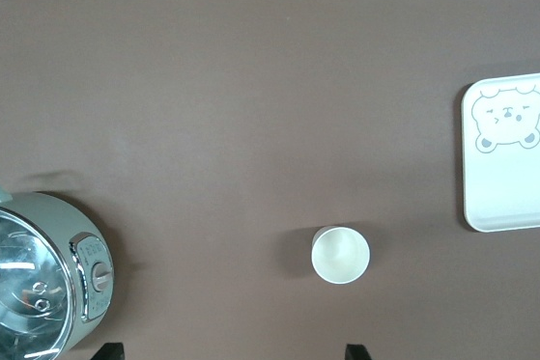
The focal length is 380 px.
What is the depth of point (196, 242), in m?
0.59
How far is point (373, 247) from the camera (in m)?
0.58
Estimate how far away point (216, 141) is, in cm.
56.7
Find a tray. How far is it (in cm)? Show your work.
Pixel: (511, 115)
Edge pixels: (512, 76), (512, 229)
Apparent size = 229 - 76 = 153 px
Actual size ≈ 22.2 cm
Distance = focal length · actual size / apparent size = 380 · 22.2 / 153 = 55.1 cm
